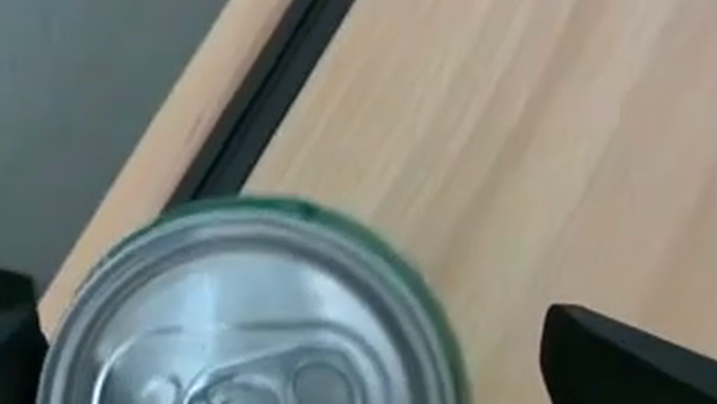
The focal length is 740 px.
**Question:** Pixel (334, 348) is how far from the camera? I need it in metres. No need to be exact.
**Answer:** 0.09

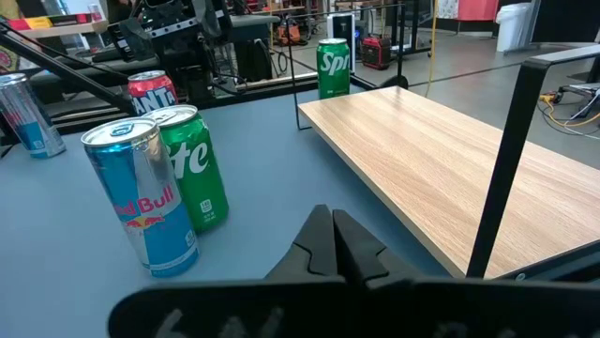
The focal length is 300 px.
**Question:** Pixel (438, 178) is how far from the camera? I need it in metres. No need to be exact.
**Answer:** 0.27

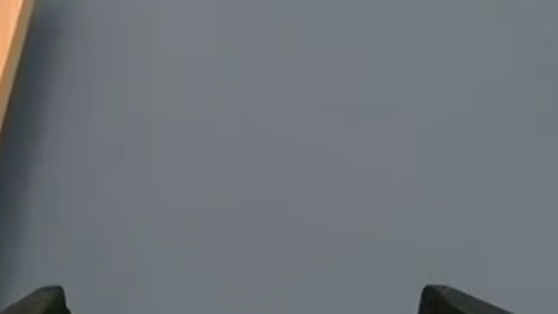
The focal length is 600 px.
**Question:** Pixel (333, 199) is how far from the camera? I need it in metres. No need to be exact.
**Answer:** 0.31

